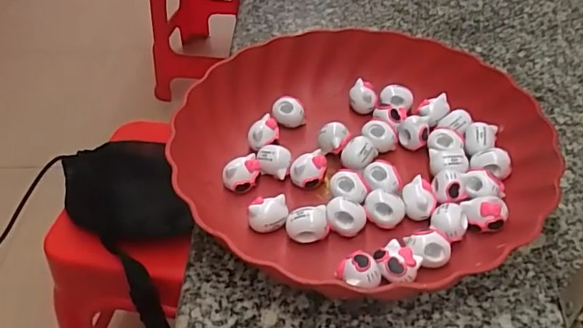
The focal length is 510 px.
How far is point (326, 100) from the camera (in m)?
0.325
